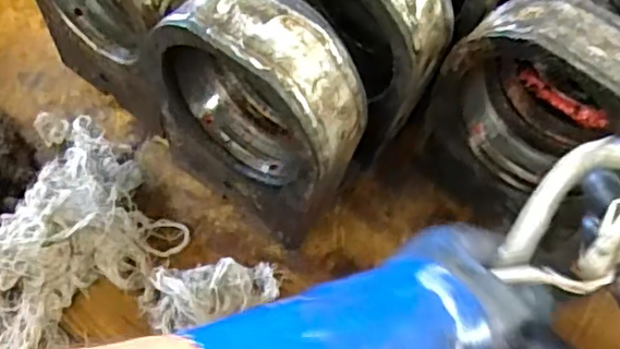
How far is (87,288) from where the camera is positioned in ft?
2.563

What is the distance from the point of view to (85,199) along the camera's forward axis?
0.739 m

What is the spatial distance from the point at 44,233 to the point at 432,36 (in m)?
0.474

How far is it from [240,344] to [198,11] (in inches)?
16.65

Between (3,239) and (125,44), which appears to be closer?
(3,239)

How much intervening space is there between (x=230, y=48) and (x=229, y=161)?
200 millimetres

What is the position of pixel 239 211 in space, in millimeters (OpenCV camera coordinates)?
(-92, 48, 852)

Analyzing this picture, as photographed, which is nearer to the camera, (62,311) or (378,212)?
(62,311)

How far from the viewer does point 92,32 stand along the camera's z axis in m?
0.831

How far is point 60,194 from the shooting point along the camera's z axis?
2.431 ft

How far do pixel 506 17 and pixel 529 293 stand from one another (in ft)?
1.397

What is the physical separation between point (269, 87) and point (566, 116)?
462 mm

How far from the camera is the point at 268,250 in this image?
0.830 metres

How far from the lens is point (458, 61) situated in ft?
2.342

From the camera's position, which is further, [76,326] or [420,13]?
[76,326]

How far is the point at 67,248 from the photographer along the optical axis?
2.409 feet

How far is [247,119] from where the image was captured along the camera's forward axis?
0.778m

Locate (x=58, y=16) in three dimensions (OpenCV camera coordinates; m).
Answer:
(-0.320, -0.200, 0.816)

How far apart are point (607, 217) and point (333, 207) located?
1.719 ft

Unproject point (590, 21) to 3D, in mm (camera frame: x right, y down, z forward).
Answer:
(267, -147, 646)

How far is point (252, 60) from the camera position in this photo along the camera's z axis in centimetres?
57.9

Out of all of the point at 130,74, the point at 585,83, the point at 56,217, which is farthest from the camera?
the point at 130,74

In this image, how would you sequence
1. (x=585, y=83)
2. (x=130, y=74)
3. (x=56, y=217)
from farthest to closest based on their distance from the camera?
(x=130, y=74) → (x=56, y=217) → (x=585, y=83)
